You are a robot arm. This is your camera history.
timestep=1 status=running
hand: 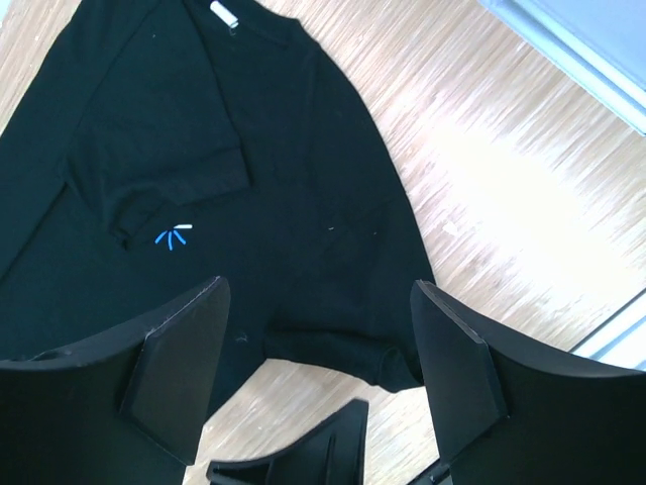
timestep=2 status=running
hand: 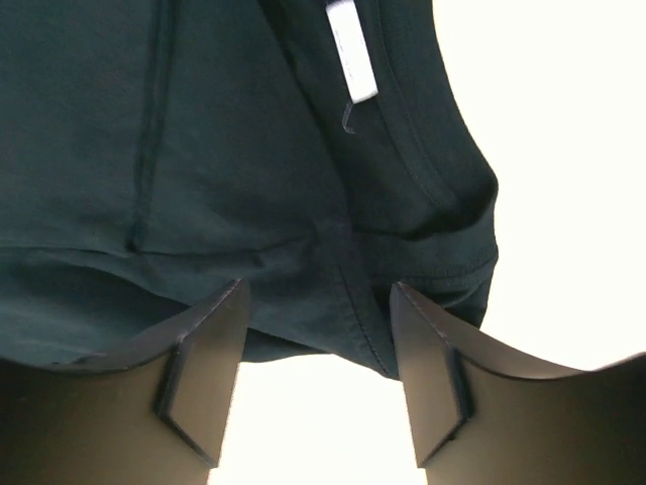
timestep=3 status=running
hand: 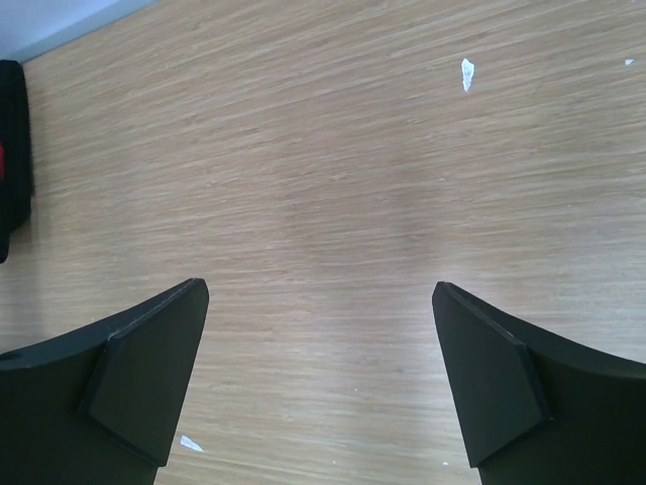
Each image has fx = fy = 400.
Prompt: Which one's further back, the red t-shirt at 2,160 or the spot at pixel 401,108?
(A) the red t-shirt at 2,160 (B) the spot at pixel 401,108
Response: A

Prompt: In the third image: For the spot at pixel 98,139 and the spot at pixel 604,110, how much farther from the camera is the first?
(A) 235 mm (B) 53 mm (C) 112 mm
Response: A

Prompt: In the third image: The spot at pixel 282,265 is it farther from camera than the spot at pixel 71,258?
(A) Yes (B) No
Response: B

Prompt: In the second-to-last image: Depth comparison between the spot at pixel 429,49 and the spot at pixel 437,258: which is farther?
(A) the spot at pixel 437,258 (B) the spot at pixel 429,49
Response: A

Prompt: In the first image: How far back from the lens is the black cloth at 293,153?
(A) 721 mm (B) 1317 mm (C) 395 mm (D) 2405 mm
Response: C

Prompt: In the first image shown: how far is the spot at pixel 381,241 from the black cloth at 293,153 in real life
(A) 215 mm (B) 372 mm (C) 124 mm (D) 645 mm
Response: C

